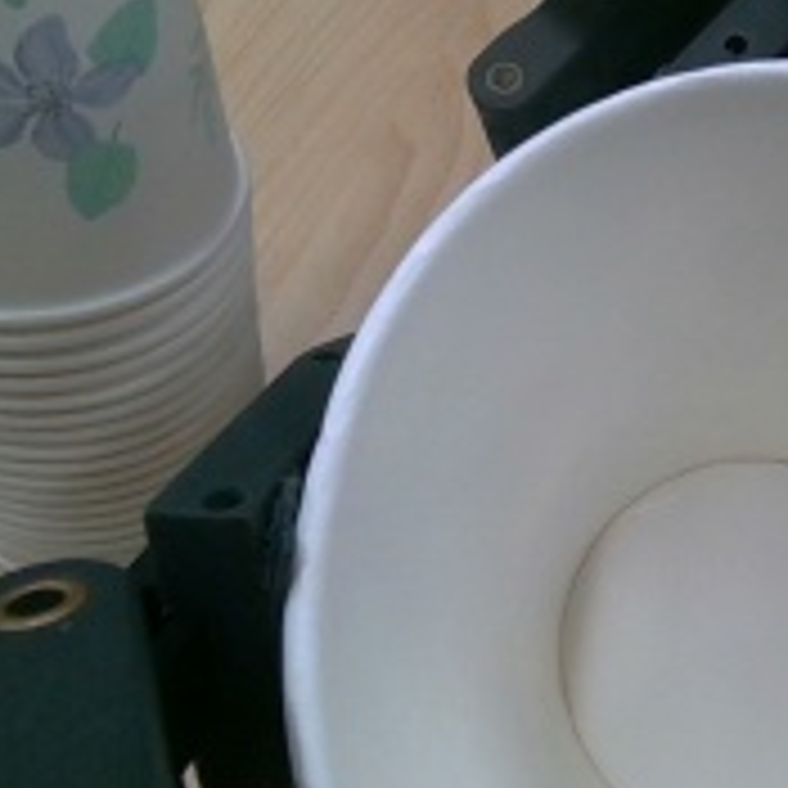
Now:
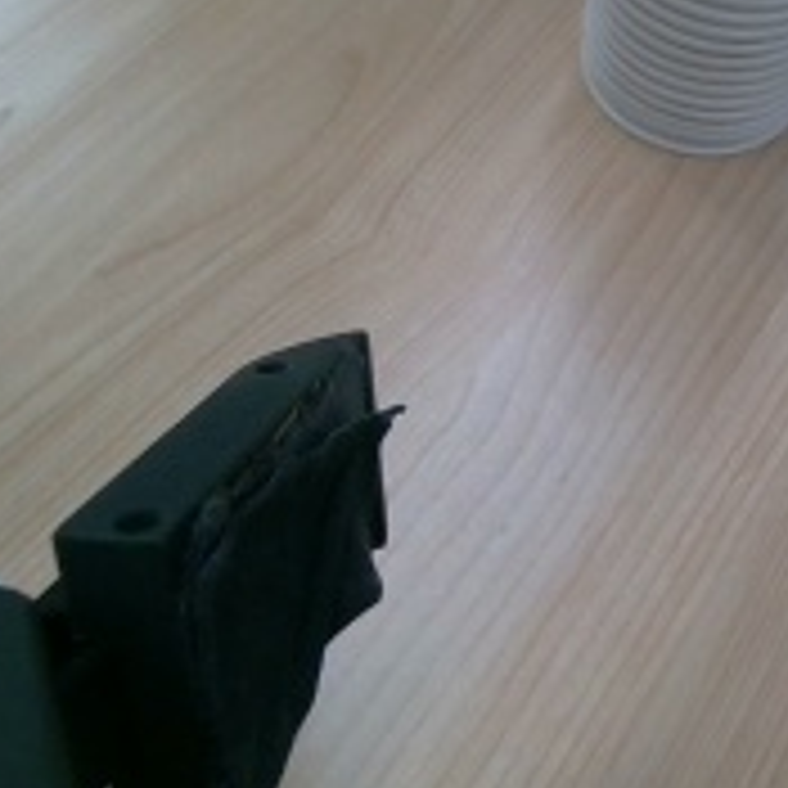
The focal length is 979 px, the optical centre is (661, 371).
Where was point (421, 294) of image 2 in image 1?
out of view
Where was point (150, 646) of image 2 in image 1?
on the gripper
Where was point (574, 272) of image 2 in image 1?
out of view
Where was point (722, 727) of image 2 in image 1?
out of view
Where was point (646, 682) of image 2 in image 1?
out of view
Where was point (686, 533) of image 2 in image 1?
out of view
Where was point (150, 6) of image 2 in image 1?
out of view
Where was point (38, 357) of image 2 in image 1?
out of view
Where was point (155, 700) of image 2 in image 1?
on the gripper
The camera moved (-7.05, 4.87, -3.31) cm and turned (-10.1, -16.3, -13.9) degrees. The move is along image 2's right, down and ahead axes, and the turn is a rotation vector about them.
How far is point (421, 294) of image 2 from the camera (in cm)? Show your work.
Same point in image 1: out of view, so can't triangulate
Depth by eye ≈ 25.9 cm
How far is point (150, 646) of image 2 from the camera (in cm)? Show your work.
Same point in image 1: it moves with the camera, so can't triangulate
Depth by eye ≈ 6.4 cm
